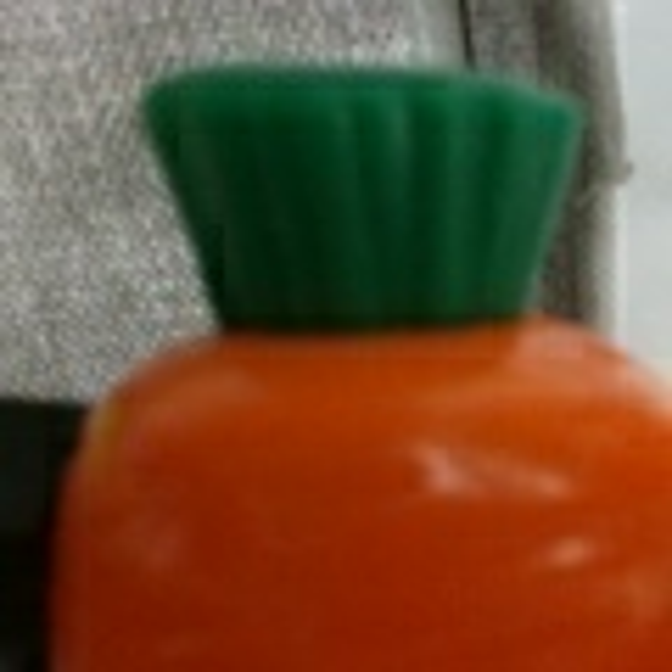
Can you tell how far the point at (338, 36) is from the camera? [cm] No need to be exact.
13cm
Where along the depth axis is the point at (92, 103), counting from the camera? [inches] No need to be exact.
5in
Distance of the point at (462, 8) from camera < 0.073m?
No
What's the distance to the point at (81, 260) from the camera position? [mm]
146mm
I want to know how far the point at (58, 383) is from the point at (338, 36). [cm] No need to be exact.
8cm
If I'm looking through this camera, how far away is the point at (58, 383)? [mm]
154mm
